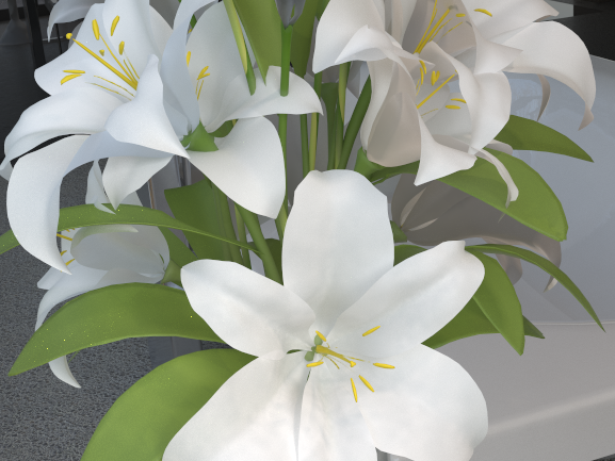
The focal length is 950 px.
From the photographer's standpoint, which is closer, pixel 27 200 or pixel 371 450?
pixel 27 200

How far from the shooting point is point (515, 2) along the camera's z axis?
2.18 feet

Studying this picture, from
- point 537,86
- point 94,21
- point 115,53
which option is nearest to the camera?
point 94,21

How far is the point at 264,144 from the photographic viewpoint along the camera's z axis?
0.59 meters

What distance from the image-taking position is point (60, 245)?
3062 millimetres

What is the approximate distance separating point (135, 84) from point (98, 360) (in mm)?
1862

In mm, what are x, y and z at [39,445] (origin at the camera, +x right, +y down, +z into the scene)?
(-566, 453, 2026)

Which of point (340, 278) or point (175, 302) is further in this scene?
point (175, 302)

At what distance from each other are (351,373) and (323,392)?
23 millimetres

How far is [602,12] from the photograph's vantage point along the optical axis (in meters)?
4.61

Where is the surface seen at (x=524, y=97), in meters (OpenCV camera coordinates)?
(0.63, -0.39, 2.72)

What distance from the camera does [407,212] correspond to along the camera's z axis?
835 millimetres

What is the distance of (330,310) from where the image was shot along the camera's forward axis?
2.06 feet

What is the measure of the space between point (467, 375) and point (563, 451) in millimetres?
610

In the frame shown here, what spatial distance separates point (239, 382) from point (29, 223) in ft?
0.50

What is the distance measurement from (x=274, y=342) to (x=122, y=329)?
0.37 feet

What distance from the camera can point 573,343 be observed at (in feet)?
4.10

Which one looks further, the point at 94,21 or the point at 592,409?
the point at 592,409

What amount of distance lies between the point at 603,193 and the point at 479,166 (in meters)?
1.88

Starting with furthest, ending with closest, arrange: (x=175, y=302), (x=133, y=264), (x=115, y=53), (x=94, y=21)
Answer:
(x=133, y=264) → (x=175, y=302) → (x=115, y=53) → (x=94, y=21)

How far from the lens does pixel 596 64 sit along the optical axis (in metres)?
2.64

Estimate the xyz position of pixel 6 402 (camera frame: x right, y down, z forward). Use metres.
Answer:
(-0.69, 0.40, 2.19)

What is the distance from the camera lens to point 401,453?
1.88 feet
